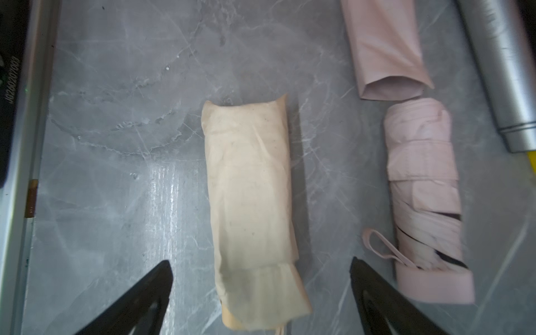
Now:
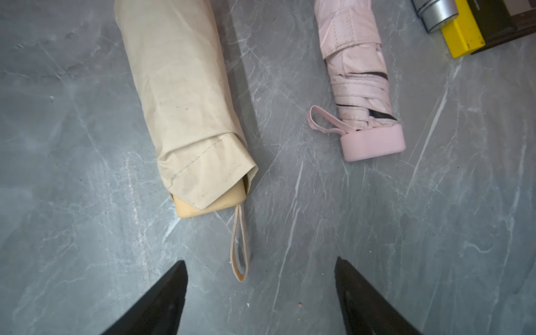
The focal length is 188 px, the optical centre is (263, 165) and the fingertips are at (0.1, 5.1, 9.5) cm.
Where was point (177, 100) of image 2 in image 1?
[246, 223]
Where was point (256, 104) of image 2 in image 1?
[311, 207]
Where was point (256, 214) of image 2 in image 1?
[294, 324]
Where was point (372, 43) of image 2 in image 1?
[448, 180]
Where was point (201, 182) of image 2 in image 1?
[253, 304]
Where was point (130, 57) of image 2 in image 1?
[209, 167]
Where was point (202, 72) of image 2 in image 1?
[273, 199]
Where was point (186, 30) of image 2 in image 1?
[264, 155]
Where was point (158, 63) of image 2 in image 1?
[234, 183]
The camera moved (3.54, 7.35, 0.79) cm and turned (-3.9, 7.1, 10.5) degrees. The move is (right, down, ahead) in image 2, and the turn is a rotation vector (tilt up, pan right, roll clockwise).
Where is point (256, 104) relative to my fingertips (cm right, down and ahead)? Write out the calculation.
Match in image 1: (311, 207)
Lens distortion: small, but non-square pixels can throw off triangulation
Depth by eye ≈ 18.2 cm
Right of the camera ≈ -0.6 cm
Down from the camera ≈ -5.5 cm
From the fingertips = (right, down, depth) - fingertips = (-0.6, -5.5, 18.2) - (0.1, 5.1, 9.5) = (-0.7, -10.6, 8.7) cm
Between the fingers? no
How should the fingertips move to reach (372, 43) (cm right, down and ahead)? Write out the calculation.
Match in image 1: (448, 180)
Lens distortion: small, but non-square pixels can throw off triangulation
Depth by eye ≈ 16.4 cm
Right of the camera ≈ 9.6 cm
Down from the camera ≈ -9.9 cm
From the fingertips = (right, down, depth) - fingertips = (9.6, -9.9, 16.4) - (0.1, 5.1, 9.5) = (9.5, -15.0, 6.9) cm
Between the fingers? no
